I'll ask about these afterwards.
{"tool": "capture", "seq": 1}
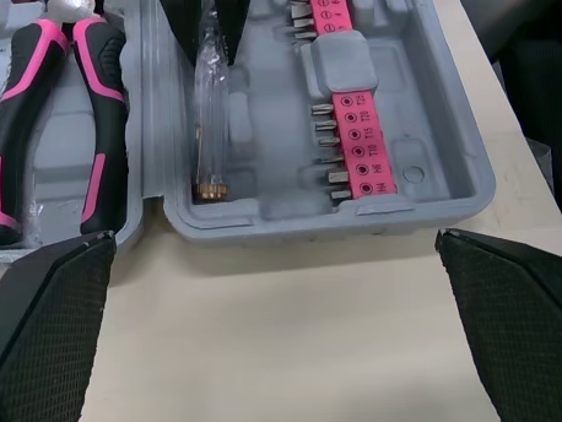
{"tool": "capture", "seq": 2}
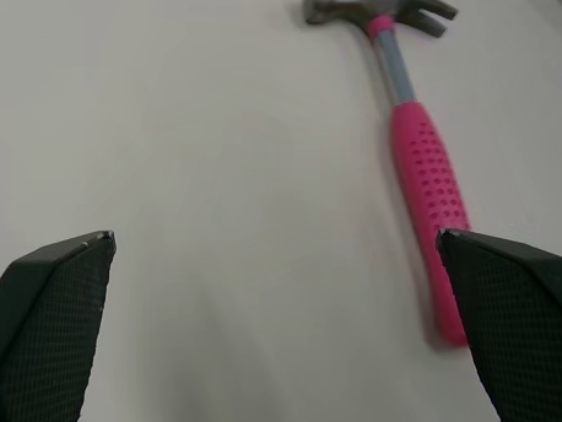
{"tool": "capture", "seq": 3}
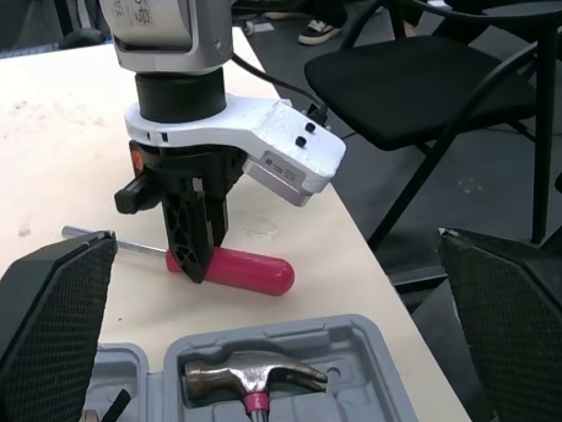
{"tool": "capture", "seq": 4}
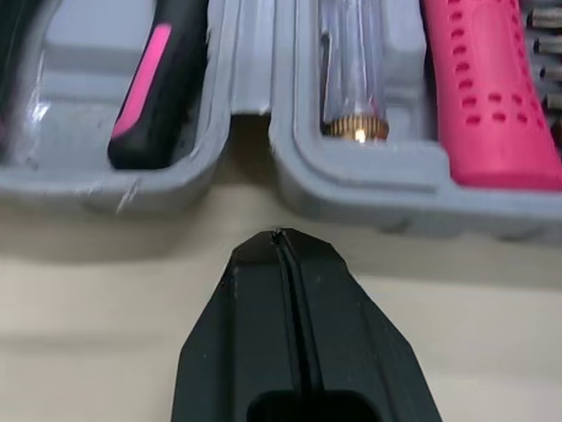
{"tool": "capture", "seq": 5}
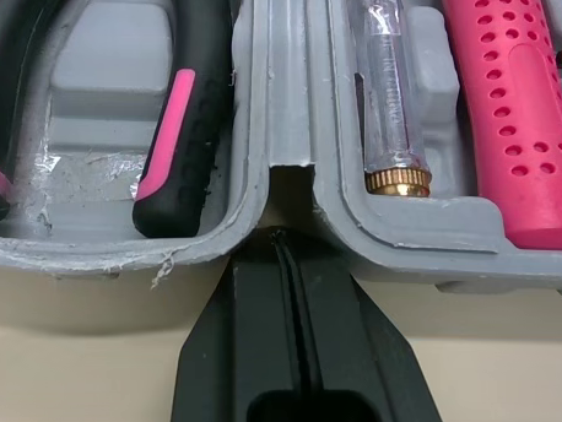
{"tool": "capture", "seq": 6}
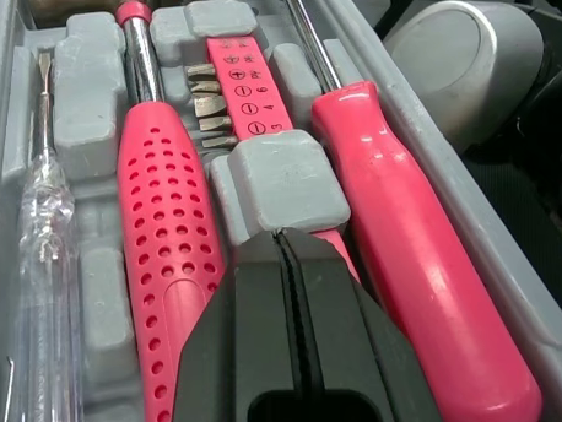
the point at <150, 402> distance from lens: 8.4 cm
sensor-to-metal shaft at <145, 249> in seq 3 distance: 33.6 cm
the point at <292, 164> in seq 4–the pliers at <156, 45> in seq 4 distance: 3.9 cm
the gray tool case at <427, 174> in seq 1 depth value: 18.8 cm
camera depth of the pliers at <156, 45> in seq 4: 9.7 cm
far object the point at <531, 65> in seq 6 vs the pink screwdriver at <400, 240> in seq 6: the point at <531, 65> in seq 6
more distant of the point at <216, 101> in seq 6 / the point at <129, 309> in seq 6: the point at <216, 101> in seq 6
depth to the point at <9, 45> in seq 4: 9.8 cm
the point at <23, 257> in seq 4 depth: 9.7 cm
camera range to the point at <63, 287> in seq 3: 7.3 cm
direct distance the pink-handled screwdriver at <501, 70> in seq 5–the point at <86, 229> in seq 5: 9.1 cm
